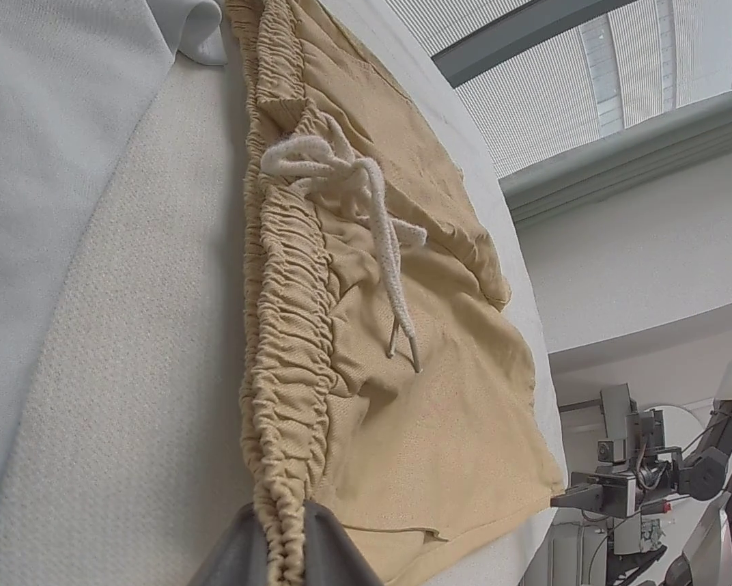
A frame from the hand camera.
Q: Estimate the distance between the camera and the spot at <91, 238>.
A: Approx. 0.085 m.
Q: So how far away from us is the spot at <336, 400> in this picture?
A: Approx. 0.110 m.
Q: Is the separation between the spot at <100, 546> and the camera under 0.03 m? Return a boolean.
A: False
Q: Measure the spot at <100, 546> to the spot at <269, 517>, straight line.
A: Approx. 0.047 m.
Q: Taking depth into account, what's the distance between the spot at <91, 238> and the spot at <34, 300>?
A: Approx. 0.031 m.
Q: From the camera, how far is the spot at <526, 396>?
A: Approx. 0.405 m.
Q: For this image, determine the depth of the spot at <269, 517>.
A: Approx. 0.068 m.
